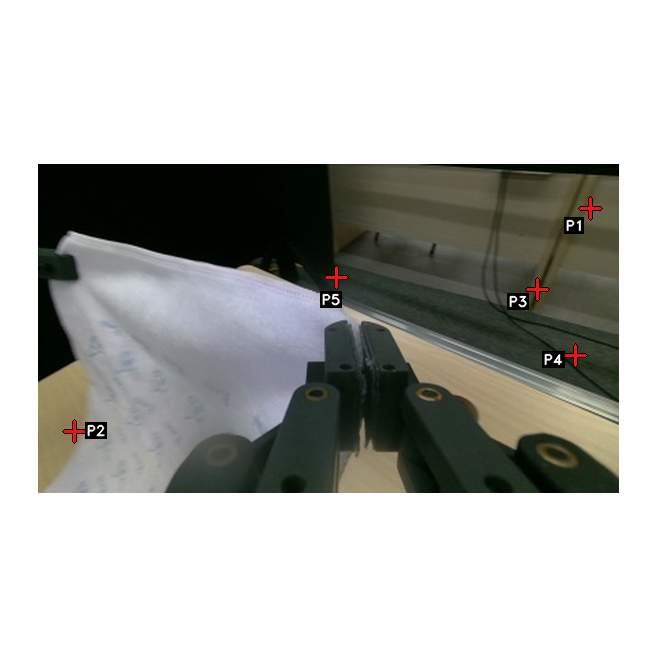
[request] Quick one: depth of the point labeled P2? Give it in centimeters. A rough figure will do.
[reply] 41
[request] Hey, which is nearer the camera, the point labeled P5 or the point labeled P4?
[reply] point labeled P4
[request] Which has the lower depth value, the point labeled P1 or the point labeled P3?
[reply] point labeled P1
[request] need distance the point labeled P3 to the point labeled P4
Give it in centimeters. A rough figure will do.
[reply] 30
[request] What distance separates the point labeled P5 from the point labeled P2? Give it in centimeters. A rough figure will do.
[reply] 157
